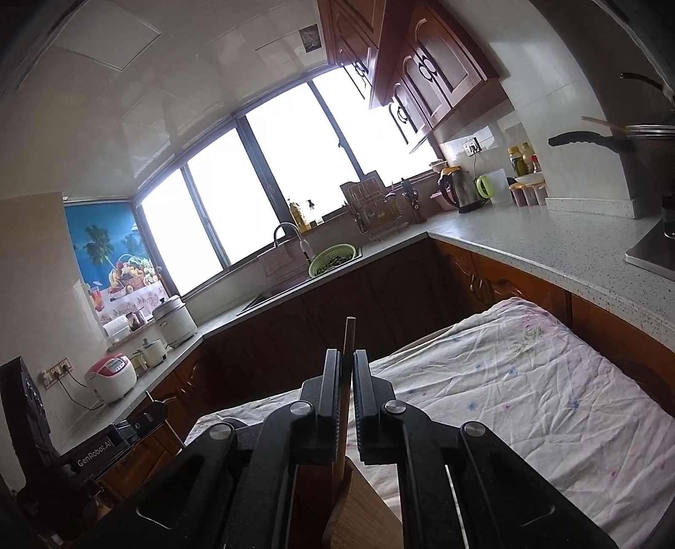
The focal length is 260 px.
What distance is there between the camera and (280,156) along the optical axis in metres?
1.82

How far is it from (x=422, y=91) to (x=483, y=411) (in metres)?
1.29

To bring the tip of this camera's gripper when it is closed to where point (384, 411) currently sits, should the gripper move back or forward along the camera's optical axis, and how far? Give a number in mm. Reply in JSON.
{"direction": "back", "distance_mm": 54}

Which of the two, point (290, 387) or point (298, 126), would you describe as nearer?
point (290, 387)

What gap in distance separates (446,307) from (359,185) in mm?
915

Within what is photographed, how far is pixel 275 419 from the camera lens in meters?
0.07

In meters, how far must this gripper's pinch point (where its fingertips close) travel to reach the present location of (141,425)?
0.17

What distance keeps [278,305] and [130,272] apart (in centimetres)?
151.9

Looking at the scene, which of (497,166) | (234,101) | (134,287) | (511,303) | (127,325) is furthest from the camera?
(134,287)

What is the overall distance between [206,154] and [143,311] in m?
1.44

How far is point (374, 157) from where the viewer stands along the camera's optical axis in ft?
5.87

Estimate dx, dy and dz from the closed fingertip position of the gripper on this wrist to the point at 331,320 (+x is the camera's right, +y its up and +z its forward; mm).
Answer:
(-61, -122, 1207)

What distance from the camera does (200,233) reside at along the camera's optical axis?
6.568 feet

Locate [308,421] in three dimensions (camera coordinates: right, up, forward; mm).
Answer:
(-11, -41, 74)

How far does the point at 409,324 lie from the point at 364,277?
34.2 centimetres

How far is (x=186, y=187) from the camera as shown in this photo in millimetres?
1891

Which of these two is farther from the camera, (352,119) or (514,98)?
(352,119)

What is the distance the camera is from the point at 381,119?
5.463ft

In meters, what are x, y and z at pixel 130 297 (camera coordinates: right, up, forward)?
(-1.720, -0.065, 1.581)

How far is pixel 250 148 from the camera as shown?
1.79 meters

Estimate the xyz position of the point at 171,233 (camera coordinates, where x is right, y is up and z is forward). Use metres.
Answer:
(-1.598, 0.528, 2.009)

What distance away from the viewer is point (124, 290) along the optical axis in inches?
60.42

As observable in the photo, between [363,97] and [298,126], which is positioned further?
[298,126]

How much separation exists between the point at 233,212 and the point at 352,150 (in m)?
1.09

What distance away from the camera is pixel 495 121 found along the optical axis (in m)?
0.90

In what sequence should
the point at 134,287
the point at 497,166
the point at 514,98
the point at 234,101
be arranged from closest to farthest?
the point at 514,98 < the point at 497,166 < the point at 234,101 < the point at 134,287

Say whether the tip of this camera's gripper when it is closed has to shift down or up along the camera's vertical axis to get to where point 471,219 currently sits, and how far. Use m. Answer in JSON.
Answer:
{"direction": "up", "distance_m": 0.336}
